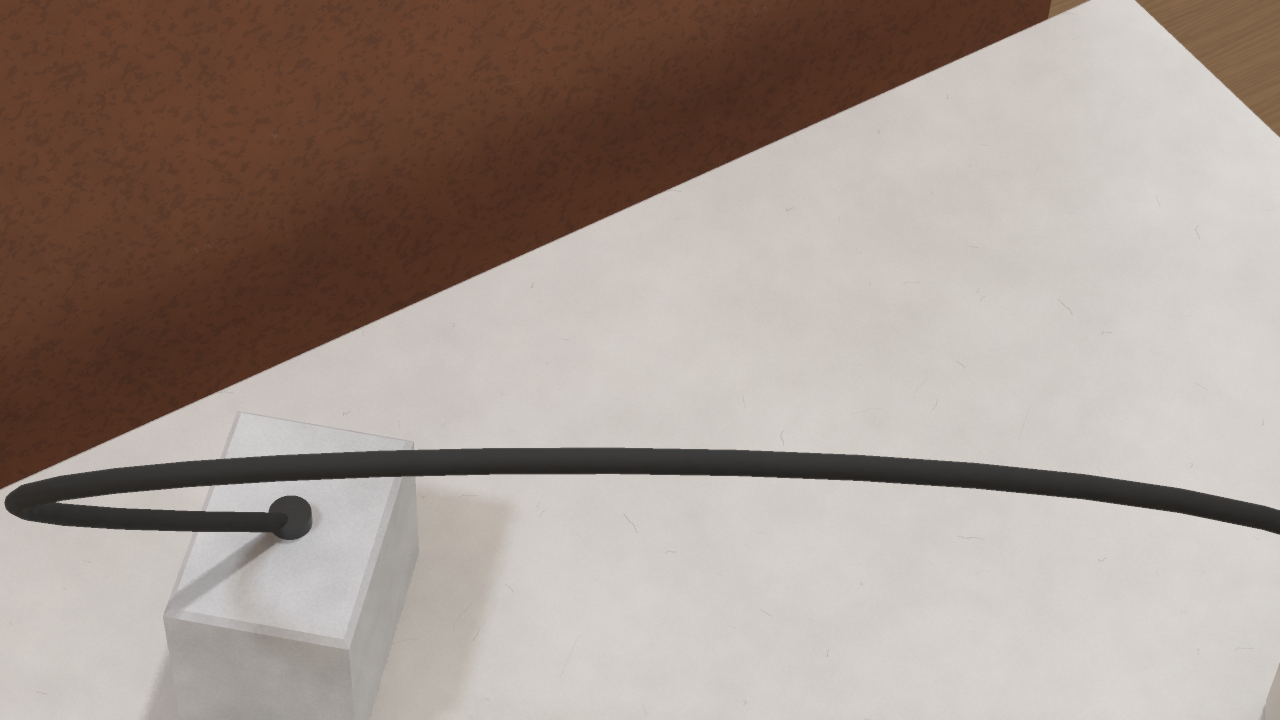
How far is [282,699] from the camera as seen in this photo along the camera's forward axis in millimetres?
863

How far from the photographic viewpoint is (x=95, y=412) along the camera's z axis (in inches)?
40.12

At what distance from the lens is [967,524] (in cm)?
94.6

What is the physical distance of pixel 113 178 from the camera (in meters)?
0.942

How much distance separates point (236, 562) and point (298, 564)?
18 millimetres

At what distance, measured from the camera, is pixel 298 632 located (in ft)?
2.744

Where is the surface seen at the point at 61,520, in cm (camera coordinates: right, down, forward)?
(-15.1, 4.2, 75.4)

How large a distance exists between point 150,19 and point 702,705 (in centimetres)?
27.5

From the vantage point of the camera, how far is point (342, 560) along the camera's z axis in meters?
0.853

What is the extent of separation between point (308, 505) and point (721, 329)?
194mm

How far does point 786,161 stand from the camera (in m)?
1.048

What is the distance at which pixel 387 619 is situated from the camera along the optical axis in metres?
0.891

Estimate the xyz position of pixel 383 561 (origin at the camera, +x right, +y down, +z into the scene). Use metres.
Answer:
(-0.077, 0.061, 0.867)

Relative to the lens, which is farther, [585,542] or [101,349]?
[101,349]

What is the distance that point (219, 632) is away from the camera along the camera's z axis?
841 millimetres

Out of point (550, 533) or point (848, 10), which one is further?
point (848, 10)

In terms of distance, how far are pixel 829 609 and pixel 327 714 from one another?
167mm

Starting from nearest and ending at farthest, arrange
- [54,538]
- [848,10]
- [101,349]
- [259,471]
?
1. [259,471]
2. [54,538]
3. [101,349]
4. [848,10]

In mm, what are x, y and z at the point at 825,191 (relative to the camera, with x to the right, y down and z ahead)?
(67, -61, 1039)

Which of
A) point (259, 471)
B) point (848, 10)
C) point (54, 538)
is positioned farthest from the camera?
point (848, 10)

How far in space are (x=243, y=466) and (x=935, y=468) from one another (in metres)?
0.156

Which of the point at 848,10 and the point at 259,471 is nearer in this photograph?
the point at 259,471

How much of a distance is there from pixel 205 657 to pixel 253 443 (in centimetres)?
6.9
